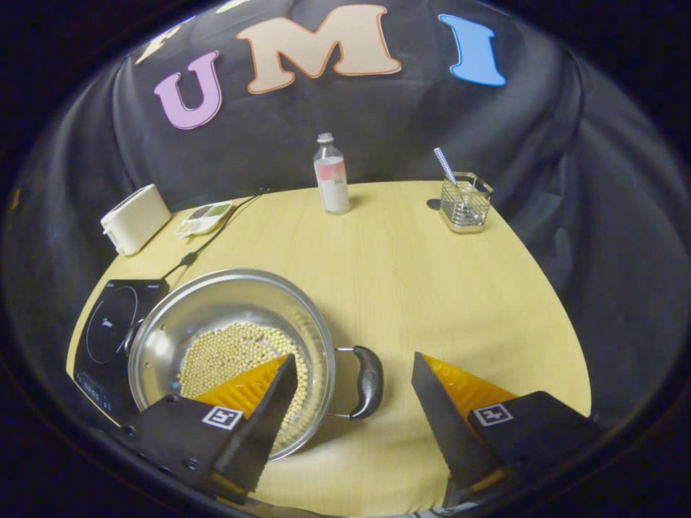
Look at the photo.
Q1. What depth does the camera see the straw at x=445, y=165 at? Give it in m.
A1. 0.399

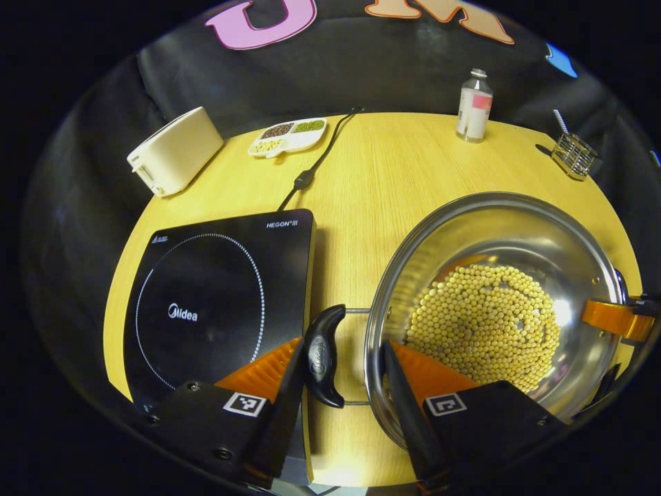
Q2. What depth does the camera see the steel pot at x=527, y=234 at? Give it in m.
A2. 0.145

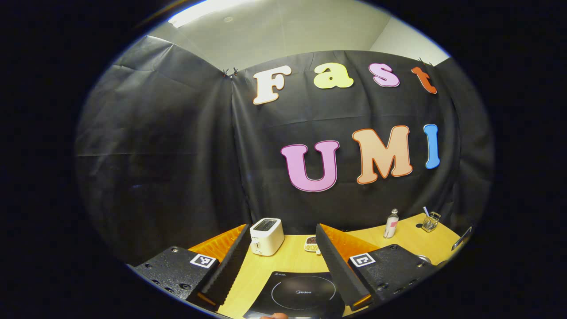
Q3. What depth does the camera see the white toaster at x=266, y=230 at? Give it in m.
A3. 0.555

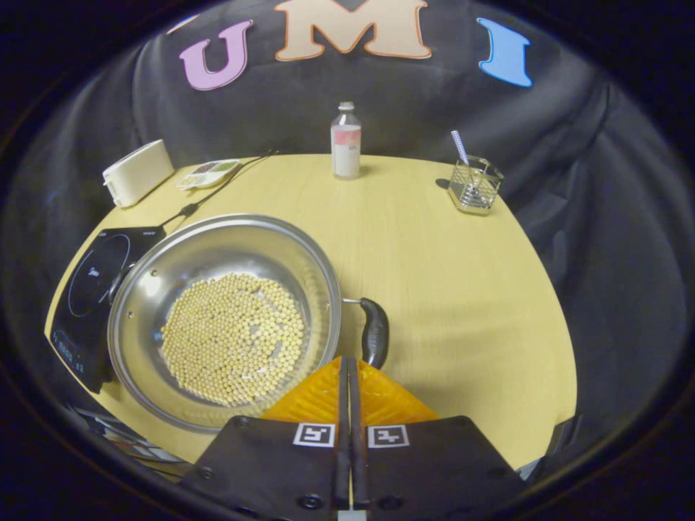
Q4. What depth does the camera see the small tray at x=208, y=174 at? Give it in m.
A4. 0.503

